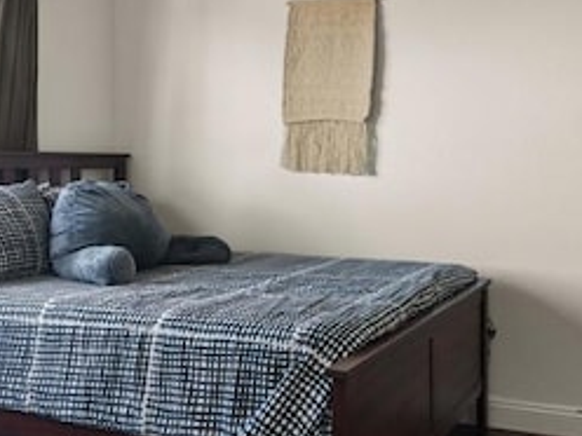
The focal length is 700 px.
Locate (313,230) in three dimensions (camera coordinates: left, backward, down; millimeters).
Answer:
(-115, -3277, 54)

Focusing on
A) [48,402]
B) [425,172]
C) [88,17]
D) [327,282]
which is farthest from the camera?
[88,17]

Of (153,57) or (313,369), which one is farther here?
(153,57)

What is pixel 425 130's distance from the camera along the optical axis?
117 inches

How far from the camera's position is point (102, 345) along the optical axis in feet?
6.53

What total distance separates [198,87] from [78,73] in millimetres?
598

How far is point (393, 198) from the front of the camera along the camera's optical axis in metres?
3.07

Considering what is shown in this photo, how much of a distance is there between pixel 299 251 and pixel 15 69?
1.48m

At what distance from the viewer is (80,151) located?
362 cm

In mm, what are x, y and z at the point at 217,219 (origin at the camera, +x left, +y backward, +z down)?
(351, -3523, -2)

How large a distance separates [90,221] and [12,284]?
1.15 feet

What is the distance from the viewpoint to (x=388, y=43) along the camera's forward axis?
3.04 meters

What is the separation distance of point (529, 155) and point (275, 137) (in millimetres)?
1195

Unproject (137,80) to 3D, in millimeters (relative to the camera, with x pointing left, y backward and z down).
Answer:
(789, -3719, -726)

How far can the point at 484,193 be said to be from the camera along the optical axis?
113 inches

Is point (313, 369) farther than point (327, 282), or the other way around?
point (327, 282)

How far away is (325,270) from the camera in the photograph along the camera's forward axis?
273 cm

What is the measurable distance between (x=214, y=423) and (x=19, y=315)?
74cm

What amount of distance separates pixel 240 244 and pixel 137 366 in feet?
5.12

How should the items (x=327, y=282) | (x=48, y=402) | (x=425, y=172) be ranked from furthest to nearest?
(x=425, y=172)
(x=327, y=282)
(x=48, y=402)

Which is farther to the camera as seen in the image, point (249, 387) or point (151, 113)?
point (151, 113)

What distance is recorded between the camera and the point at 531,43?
274 cm

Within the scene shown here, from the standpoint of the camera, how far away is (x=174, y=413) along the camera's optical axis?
1.86 m
